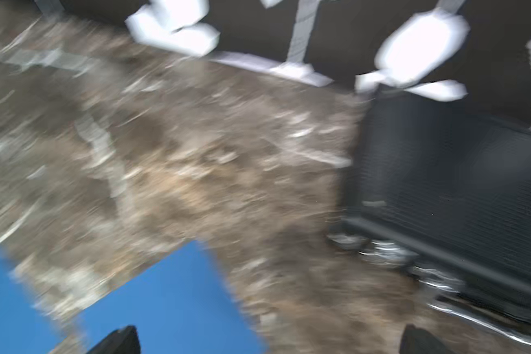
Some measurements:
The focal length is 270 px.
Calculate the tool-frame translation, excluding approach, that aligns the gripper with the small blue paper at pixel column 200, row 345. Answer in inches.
left by 2.2 inches, down by 5.2 inches

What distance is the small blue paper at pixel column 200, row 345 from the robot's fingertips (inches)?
around 6.6 inches

